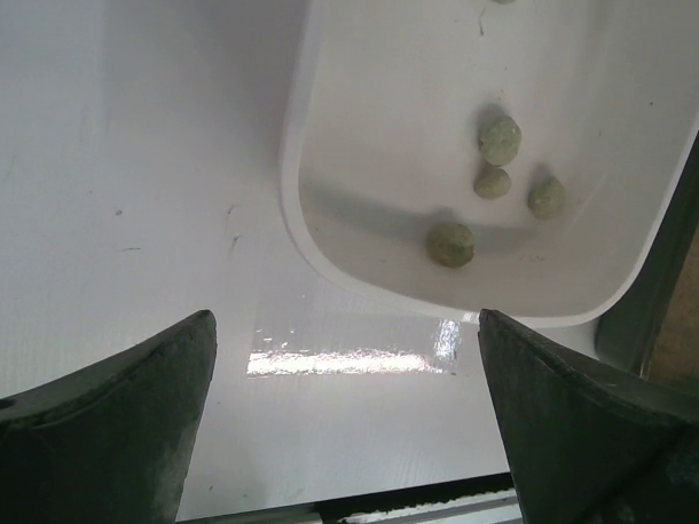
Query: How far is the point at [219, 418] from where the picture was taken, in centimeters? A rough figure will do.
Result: It's roughly 30 centimeters from the lens.
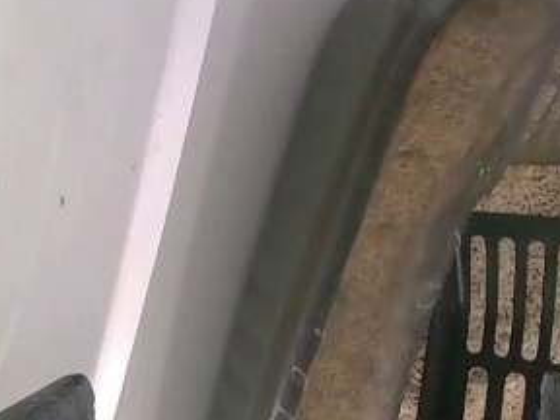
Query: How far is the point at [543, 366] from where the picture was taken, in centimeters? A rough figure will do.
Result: It's roughly 29 centimeters from the lens.
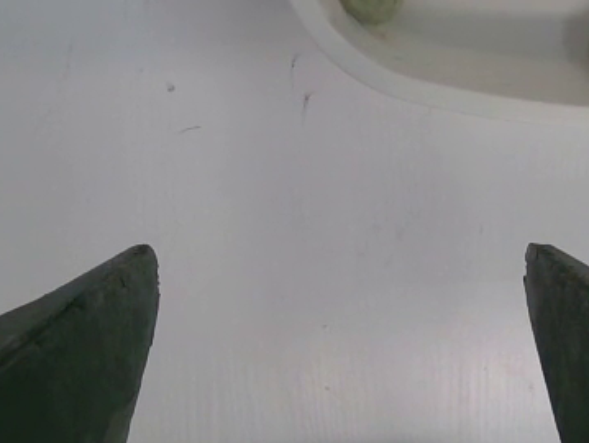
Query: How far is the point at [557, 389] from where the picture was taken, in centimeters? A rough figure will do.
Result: It's roughly 12 centimeters from the lens.
